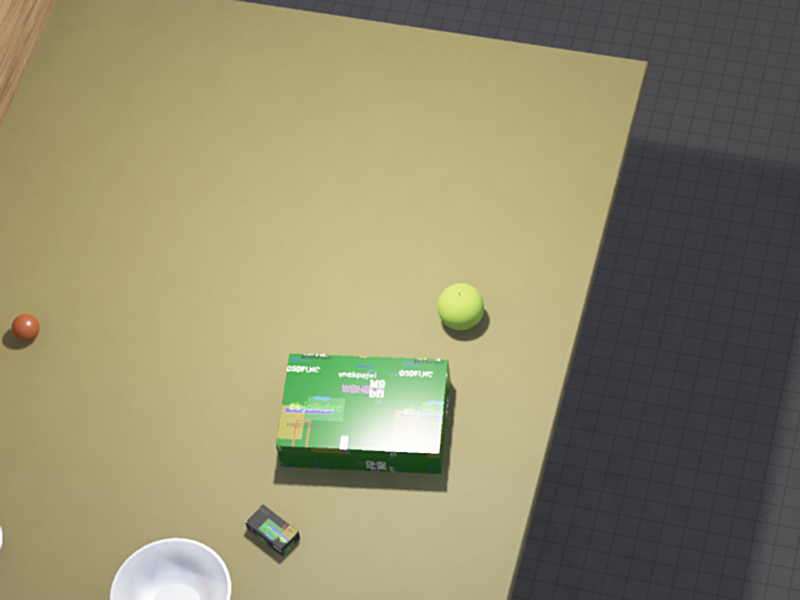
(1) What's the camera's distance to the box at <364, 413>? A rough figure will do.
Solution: 3.1 m
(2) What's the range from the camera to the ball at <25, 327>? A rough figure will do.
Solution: 3.3 m
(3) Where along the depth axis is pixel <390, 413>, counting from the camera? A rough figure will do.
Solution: 3.1 m
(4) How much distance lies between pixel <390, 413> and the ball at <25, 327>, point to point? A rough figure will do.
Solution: 0.6 m
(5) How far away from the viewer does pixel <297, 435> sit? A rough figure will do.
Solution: 3.1 m
